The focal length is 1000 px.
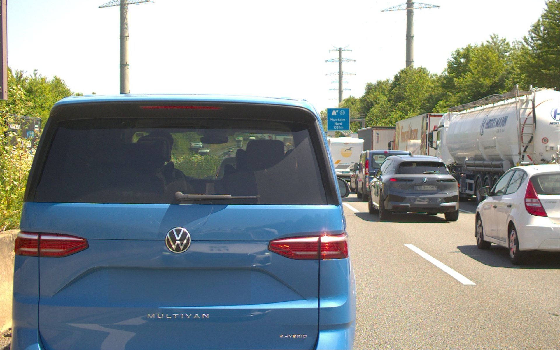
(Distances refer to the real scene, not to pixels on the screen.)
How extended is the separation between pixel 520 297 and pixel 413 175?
13579 mm

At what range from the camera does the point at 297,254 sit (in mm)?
5040

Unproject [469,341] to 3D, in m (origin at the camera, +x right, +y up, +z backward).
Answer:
(1.64, -1.44, -8.54)

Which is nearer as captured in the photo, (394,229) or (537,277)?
(537,277)

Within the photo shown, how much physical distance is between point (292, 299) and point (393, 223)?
19474mm

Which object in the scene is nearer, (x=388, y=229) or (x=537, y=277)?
(x=537, y=277)

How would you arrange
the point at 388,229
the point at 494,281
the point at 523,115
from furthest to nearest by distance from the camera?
the point at 523,115 > the point at 388,229 > the point at 494,281

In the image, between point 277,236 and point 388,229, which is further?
point 388,229

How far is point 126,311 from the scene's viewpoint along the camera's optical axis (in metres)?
5.02

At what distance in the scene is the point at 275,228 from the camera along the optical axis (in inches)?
197

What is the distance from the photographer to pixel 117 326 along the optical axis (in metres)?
4.97

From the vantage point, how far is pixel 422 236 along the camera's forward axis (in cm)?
2058

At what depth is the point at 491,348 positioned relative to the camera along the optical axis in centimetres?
820

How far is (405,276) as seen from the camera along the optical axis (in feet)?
43.1

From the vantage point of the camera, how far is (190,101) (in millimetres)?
5554

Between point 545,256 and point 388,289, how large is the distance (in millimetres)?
3543

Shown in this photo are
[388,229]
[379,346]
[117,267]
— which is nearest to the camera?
[117,267]

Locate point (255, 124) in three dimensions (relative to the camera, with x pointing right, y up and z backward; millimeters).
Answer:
(-114, 237, -5102)

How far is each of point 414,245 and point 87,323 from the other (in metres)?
13.6

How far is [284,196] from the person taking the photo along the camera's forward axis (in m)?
5.14

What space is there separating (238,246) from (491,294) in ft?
23.2

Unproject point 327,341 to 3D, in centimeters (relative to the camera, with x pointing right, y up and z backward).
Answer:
(25, -86, -508)

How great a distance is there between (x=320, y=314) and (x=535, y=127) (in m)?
25.7
